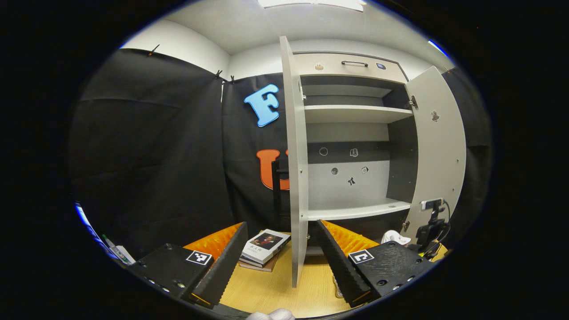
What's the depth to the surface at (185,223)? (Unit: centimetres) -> Close to 58.5 cm.
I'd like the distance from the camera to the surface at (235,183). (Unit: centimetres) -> The camera is 94.2 cm from the surface at (235,183).
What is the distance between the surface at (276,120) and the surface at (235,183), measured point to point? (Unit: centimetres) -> They're about 56.1 cm apart.
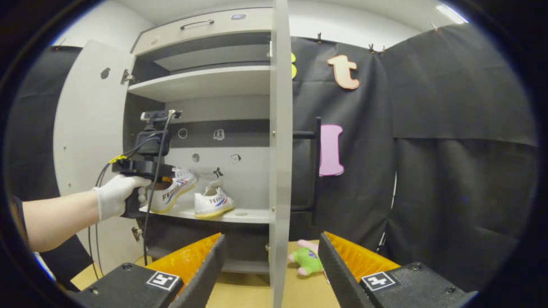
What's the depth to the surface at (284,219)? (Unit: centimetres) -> Close to 16.8 cm.
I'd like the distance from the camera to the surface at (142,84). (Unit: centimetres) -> The camera is 40.2 cm from the surface at (142,84).
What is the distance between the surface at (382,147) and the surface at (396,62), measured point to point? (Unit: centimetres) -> They're about 65.5 cm apart.
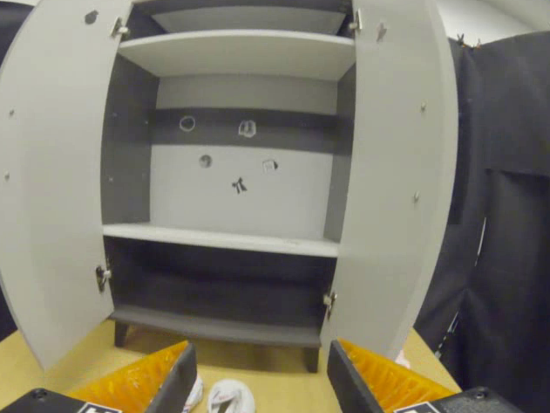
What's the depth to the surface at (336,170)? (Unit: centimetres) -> Close to 67.1 cm.
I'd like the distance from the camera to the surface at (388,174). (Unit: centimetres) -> The camera is 31.6 cm from the surface at (388,174).
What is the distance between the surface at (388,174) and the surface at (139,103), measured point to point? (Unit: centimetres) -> They're about 59.3 cm apart.
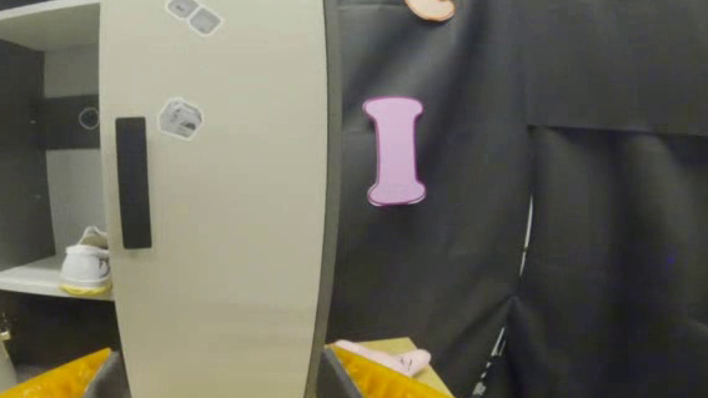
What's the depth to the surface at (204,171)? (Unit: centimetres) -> Close to 38.9 cm.
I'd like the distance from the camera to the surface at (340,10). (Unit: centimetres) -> The camera is 96.8 cm from the surface at (340,10).
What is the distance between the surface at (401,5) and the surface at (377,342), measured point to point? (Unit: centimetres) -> They're about 106.6 cm apart.
